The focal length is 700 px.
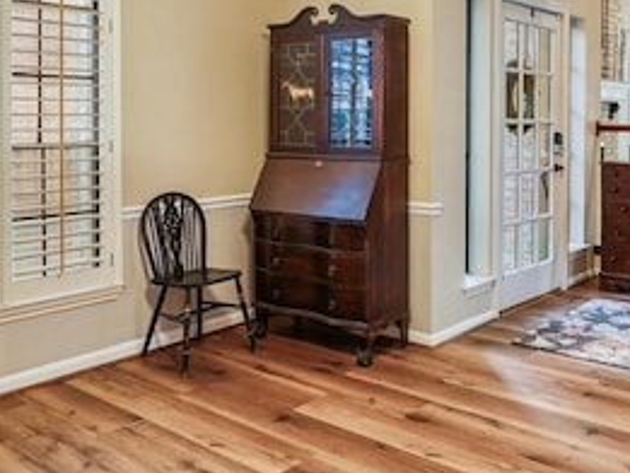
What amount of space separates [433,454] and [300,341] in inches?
64.1

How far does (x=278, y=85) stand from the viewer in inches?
174

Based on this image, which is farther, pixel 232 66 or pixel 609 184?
pixel 609 184

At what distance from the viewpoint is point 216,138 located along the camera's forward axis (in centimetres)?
448

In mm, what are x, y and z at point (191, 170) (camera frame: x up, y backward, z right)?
(430, -4381, -741)

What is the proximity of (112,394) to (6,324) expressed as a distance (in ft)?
2.09

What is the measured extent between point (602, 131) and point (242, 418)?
13.2 ft

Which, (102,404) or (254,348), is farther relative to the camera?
(254,348)

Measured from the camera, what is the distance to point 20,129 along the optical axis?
362 centimetres

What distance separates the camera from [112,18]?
384 centimetres

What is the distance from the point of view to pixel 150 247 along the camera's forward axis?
4188 millimetres

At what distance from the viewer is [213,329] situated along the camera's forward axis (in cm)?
467

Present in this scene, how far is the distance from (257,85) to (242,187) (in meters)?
0.68

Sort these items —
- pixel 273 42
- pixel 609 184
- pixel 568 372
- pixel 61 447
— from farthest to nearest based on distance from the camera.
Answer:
pixel 609 184
pixel 273 42
pixel 568 372
pixel 61 447

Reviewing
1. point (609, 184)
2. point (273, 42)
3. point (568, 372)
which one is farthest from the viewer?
point (609, 184)

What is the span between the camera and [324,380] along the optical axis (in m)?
3.79

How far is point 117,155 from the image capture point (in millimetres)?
3993

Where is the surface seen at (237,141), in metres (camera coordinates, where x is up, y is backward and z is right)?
(0.64, -4.59, -0.49)

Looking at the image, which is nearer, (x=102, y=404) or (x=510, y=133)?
(x=102, y=404)

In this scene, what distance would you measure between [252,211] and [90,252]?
3.18ft

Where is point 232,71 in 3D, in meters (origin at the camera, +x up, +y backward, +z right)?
(1.08, -4.48, -0.52)

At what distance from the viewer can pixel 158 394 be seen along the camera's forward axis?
3682mm

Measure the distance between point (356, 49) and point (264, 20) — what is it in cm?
91
